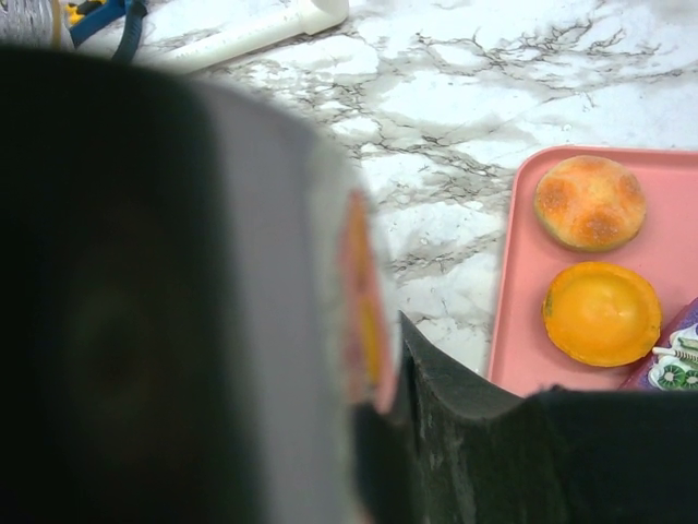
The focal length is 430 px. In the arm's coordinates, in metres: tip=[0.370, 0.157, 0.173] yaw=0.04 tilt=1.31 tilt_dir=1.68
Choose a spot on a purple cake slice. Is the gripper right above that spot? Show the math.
Purple cake slice: at (670, 368)
Going straight down, the gripper lands at: (405, 388)
Gap right in the picture ~ 0.143 m
Gap up in the picture ~ -0.003 m
Picture right, in the arm's axes = (cos(yaw), sin(yaw)) = (cos(0.04), sin(0.04)) = (0.999, 0.040)
Picture up, in the arm's axes = (-sin(yaw), cos(yaw)) = (-0.040, 0.999)
Move = gap right * picture right + gap up * picture up = 0.143 * (0.999, 0.040) + (-0.003) * (-0.040, 0.999) = (0.143, 0.003) m
New position = tip + move = (0.370, 0.157) + (0.143, 0.003) = (0.513, 0.160) m
Distance to move = sqrt(0.143**2 + 0.003**2) = 0.143 m
Lined up (within 0.02 m)? 0.143 >= 0.02, so no
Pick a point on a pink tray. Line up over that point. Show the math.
Pink tray: at (527, 365)
Going straight down, the gripper lands at: (405, 388)
Gap right in the picture ~ 0.078 m
Gap up in the picture ~ 0.011 m
Picture right, in the arm's axes = (cos(yaw), sin(yaw)) = (cos(0.04), sin(0.04)) = (0.999, 0.040)
Picture up, in the arm's axes = (-sin(yaw), cos(yaw)) = (-0.040, 0.999)
Move = gap right * picture right + gap up * picture up = 0.078 * (0.999, 0.040) + 0.011 * (-0.040, 0.999) = (0.077, 0.014) m
New position = tip + move = (0.370, 0.157) + (0.077, 0.014) = (0.447, 0.171) m
Distance to move = sqrt(0.077**2 + 0.014**2) = 0.078 m
Lined up before the move (within 0.02 m)? 0.078 >= 0.02, so no
